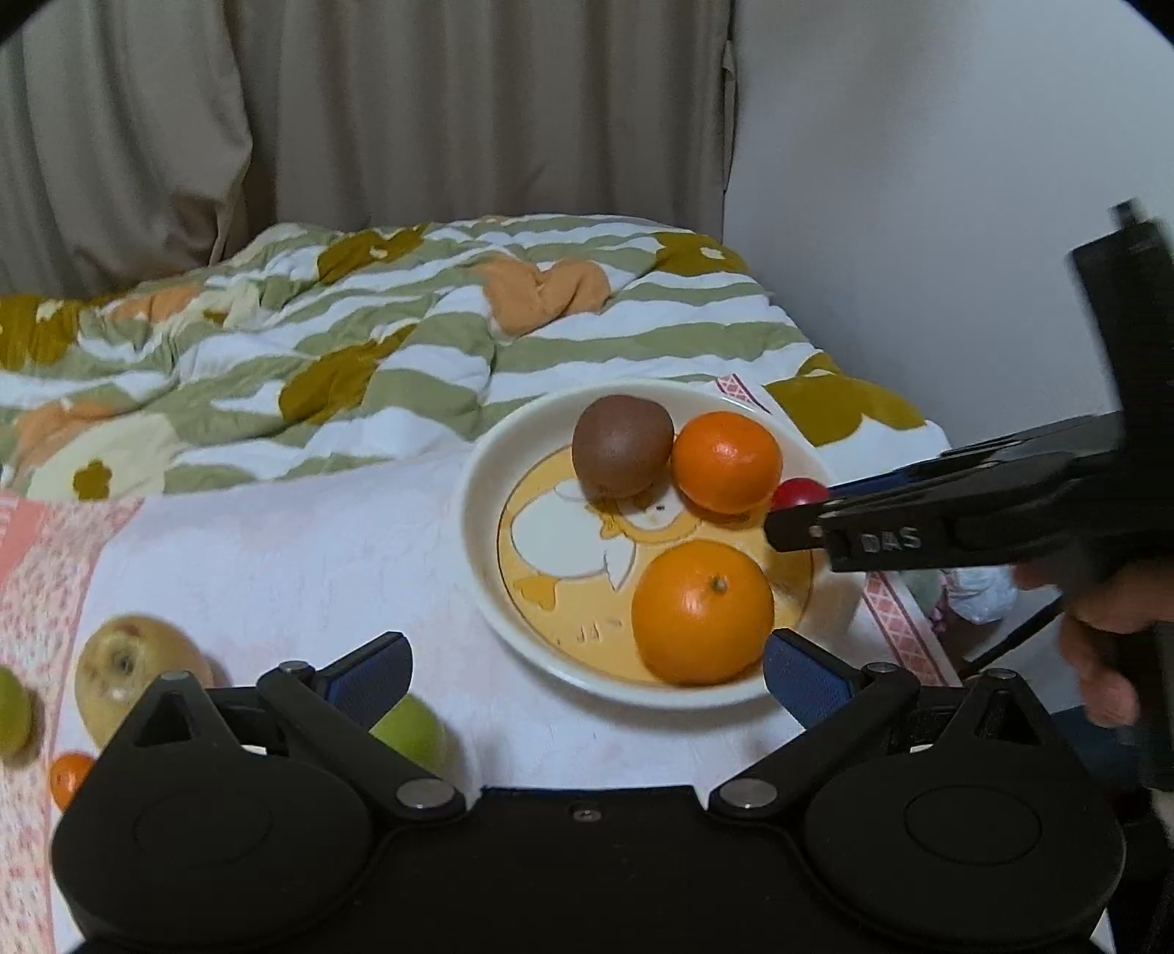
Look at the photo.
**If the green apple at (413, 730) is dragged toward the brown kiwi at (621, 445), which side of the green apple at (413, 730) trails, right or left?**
left

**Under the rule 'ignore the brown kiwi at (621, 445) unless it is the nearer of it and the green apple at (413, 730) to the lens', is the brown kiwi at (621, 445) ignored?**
yes

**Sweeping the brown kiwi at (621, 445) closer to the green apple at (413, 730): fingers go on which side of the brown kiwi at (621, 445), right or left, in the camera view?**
right

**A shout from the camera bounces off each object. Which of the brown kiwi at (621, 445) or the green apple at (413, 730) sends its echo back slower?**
the brown kiwi

